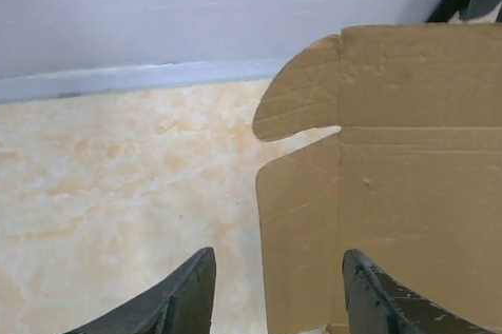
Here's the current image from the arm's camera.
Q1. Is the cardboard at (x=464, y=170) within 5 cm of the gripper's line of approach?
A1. No.

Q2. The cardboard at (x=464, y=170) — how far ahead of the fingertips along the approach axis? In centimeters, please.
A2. Around 9.2 cm.

